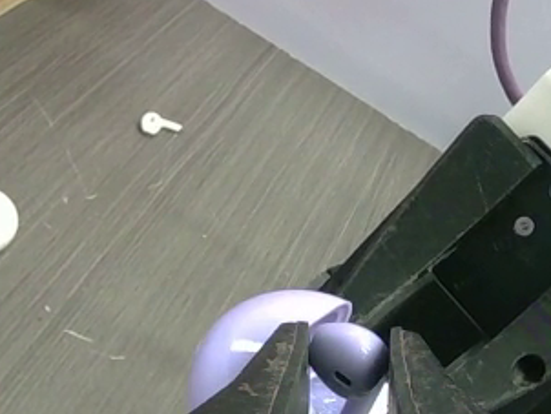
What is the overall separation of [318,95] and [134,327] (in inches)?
12.59

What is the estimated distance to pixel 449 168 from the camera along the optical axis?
19.8 cm

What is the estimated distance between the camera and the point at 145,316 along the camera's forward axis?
0.458 meters

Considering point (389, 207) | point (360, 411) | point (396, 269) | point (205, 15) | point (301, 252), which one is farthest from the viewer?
point (205, 15)

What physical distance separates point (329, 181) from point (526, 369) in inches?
17.00

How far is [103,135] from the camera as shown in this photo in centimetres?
54.6

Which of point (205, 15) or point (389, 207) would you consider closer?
point (389, 207)

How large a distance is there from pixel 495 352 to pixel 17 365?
1.005 ft

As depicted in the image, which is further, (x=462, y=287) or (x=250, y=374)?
(x=462, y=287)

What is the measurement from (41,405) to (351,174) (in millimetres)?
330

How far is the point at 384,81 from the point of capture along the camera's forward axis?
0.719 m

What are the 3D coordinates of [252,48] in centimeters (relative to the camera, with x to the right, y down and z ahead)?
(-2.0, -14.8, 68.9)

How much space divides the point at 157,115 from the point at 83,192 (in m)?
0.099

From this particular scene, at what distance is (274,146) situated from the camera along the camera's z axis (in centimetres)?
61.1

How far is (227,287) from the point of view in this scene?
1.633ft

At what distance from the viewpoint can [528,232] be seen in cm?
20.2

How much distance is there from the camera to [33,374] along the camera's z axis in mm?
408

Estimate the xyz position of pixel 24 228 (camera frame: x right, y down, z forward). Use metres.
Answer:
(-0.157, 0.015, 0.468)

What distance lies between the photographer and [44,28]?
0.596 metres

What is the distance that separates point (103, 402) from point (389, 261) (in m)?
0.270

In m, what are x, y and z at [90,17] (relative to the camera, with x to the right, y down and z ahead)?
(-0.152, -0.157, 0.627)

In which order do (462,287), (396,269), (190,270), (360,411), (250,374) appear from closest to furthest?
(250,374)
(360,411)
(396,269)
(462,287)
(190,270)

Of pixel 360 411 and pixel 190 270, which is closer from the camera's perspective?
pixel 360 411
